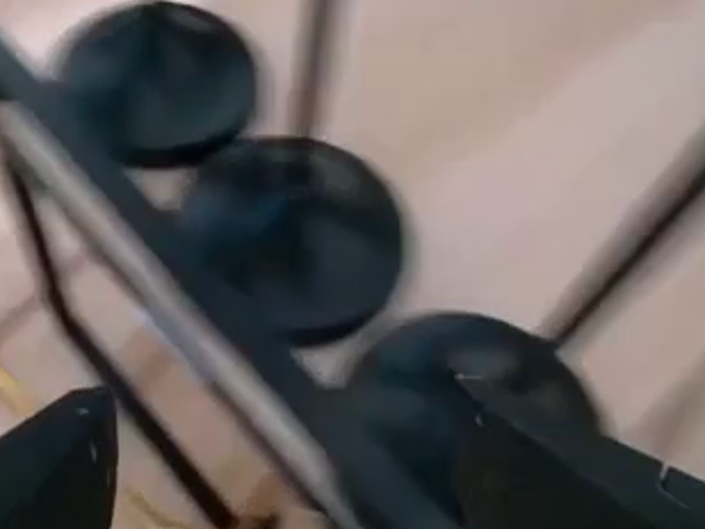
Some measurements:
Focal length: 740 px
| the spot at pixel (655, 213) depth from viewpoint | 25.2 centimeters |
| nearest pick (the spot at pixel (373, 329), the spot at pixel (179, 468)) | the spot at pixel (373, 329) |
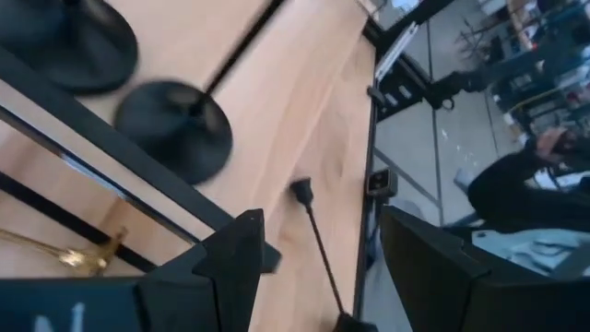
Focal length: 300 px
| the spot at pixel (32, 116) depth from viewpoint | 14.0 centimeters |
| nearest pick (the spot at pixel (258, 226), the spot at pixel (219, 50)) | the spot at pixel (258, 226) |
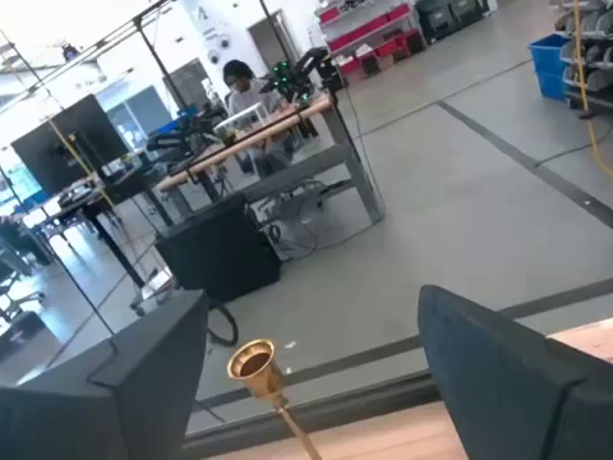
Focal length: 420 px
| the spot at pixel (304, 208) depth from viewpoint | 335.0 centimeters |
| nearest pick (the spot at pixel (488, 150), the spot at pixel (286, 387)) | the spot at pixel (286, 387) |
